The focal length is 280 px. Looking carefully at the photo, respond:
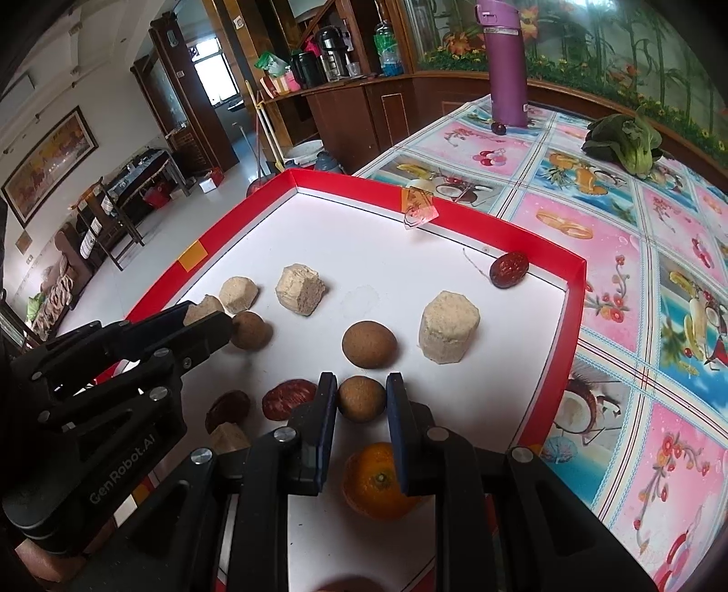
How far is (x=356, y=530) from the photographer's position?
9.3cm

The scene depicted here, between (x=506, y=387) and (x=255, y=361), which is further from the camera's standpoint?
(x=255, y=361)

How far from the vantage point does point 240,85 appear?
4.669 ft

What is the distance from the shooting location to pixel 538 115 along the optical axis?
1.129ft

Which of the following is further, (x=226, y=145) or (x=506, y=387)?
(x=226, y=145)

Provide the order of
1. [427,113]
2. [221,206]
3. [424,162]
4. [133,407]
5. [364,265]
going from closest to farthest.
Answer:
[133,407]
[364,265]
[424,162]
[427,113]
[221,206]

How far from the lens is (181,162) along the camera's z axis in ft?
10.15

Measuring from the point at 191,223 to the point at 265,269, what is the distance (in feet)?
8.55

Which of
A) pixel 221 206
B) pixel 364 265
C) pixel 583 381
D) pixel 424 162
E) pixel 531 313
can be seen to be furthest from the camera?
pixel 221 206

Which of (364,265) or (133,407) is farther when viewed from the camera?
(364,265)

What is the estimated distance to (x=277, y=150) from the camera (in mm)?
1740

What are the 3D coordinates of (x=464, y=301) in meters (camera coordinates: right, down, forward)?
(0.048, -0.003, 0.124)

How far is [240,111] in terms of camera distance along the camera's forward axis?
130.19 inches

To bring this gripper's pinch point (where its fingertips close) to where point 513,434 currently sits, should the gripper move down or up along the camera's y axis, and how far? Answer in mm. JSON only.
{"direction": "down", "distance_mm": 22}

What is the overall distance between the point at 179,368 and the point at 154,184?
4204 mm

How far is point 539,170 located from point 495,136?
10.9cm

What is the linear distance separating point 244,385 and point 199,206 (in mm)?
2964

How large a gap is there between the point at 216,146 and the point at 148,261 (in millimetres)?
1674

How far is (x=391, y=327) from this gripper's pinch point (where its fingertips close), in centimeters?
3.8

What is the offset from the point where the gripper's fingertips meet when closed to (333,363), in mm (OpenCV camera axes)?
(-15, -8, 16)

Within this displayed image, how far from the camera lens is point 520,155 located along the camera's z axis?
25.9 cm

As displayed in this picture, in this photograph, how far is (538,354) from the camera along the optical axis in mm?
125

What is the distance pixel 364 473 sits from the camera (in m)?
0.09

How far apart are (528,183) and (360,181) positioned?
6.63 inches

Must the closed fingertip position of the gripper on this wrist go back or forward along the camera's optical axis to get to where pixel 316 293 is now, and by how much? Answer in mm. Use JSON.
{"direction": "forward", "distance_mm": 34}

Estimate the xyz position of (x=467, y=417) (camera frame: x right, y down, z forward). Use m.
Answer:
(0.049, 0.050, 0.116)

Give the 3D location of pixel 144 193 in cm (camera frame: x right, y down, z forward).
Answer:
(-298.0, -157.9, 277.7)
